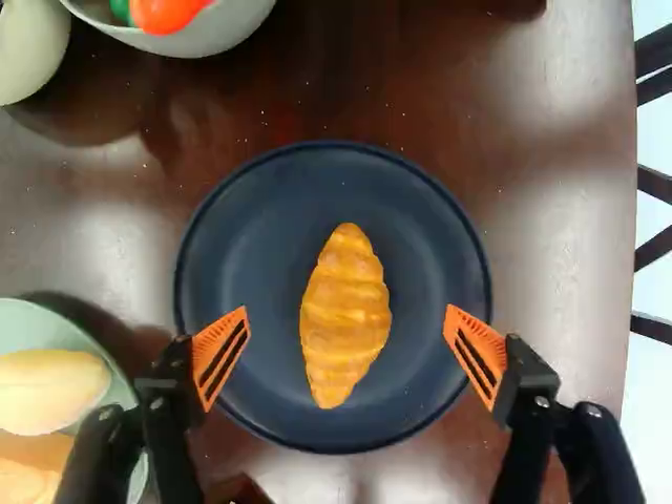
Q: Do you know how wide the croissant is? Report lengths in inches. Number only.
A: 2.5
